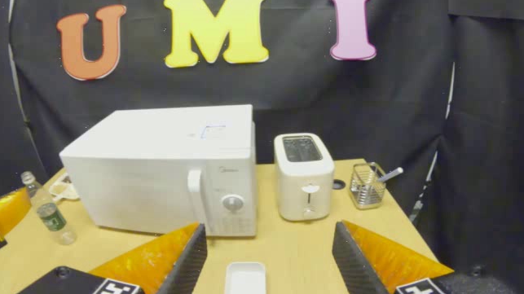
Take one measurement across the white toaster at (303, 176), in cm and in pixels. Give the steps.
True span ≈ 13.1 cm
Edge pixels: (277, 178), (333, 174)
Span in pixels = √((333 - 277)² + (178 - 174)²) = 56 px
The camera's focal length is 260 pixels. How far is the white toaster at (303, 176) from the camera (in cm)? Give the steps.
Depth = focal length · true span / span in pixels = 260 · 13.1 / 56 = 60.8 cm
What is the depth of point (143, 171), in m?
0.471
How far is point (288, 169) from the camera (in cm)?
59.0
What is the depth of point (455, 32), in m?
0.759
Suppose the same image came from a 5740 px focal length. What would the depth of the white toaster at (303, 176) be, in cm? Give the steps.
Depth = focal length · true span / span in pixels = 5740 · 13.1 / 56 = 1342.8 cm
